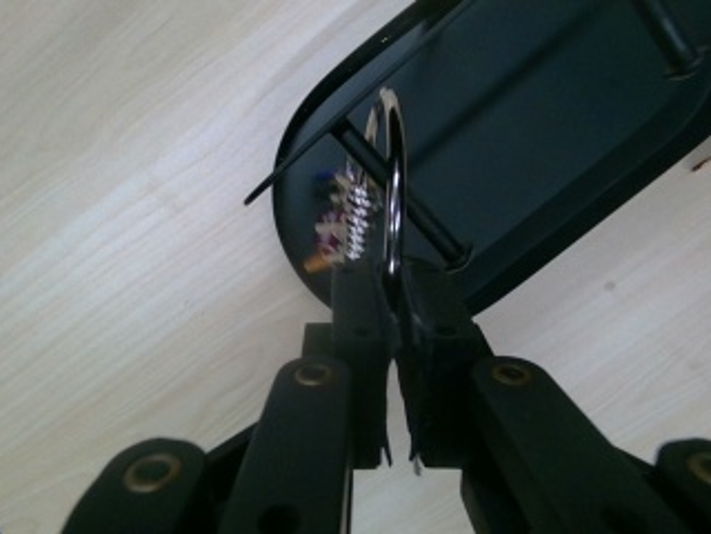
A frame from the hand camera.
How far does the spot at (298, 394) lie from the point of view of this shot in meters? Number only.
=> 0.067
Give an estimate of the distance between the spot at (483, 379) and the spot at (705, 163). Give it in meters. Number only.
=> 0.308
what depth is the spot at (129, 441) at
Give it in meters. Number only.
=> 0.297
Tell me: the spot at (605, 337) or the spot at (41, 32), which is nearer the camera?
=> spot at (41, 32)
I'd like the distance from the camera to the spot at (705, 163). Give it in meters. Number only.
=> 0.298
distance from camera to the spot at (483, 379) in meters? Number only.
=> 0.072
